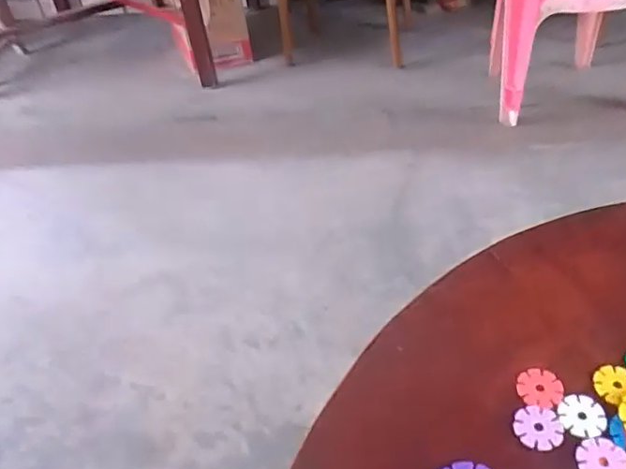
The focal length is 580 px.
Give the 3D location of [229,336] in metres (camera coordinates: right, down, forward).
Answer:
(-0.160, 0.199, 1.181)

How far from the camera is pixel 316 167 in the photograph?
5.143 ft

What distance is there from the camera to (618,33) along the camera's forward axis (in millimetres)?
1829

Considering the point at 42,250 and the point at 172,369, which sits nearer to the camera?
the point at 172,369

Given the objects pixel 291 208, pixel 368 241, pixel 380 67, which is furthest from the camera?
pixel 380 67

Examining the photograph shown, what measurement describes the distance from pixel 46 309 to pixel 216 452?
547 mm

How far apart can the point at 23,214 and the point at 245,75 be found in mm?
864

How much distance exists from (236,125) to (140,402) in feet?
3.03

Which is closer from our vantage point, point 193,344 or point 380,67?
point 193,344

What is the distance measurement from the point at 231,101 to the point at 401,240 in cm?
98.8

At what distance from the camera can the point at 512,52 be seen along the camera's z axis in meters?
1.60

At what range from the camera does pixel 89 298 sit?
131.8 cm

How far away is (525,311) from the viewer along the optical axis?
0.46m

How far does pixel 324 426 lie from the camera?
41.4 cm

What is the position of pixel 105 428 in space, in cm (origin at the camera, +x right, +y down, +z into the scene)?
(-35.2, 33.2, 107.1)

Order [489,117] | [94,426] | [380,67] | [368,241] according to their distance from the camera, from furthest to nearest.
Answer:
[380,67]
[489,117]
[368,241]
[94,426]

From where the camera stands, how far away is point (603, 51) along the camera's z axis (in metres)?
1.92

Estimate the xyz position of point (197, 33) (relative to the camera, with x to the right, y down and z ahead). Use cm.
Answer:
(-39.1, -69.3, 200.1)

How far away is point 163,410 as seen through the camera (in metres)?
1.08

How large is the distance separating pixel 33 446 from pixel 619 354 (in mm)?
985

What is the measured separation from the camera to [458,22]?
6.851ft

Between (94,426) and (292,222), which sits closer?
(94,426)

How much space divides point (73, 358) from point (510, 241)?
3.138ft
